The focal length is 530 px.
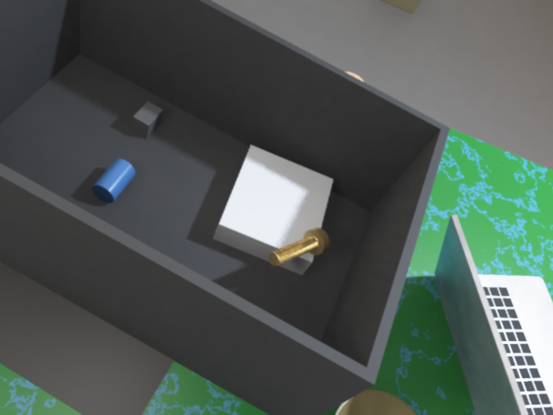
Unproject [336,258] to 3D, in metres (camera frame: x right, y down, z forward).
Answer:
(0.094, 0.080, 0.840)

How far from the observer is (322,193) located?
845 millimetres

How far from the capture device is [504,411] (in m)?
0.638

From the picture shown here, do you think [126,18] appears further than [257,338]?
Yes

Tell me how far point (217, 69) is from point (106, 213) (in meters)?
0.279

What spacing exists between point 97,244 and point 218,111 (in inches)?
16.38

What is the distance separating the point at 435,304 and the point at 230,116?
44.9 centimetres

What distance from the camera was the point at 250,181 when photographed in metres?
0.813

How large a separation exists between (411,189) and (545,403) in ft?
1.269

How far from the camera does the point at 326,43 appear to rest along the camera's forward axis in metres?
2.331

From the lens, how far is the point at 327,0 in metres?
2.516

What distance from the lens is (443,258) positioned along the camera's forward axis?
796mm

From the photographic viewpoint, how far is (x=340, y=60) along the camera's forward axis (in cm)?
229.4

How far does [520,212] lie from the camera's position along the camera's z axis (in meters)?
1.036

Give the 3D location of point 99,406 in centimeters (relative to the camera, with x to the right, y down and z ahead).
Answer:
(-21.0, 23.7, 61.7)

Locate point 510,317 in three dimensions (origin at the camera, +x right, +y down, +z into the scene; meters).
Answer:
(0.374, 0.176, 0.871)

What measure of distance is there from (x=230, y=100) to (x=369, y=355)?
485 millimetres

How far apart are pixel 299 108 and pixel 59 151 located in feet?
1.220

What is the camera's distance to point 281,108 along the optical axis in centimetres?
82.4
